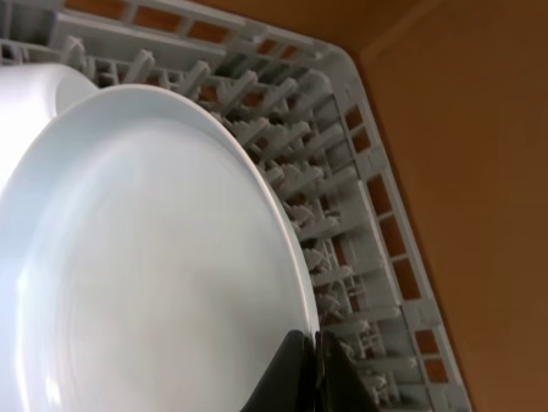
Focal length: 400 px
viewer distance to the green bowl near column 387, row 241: Green bowl not found.
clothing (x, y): Not in this picture.
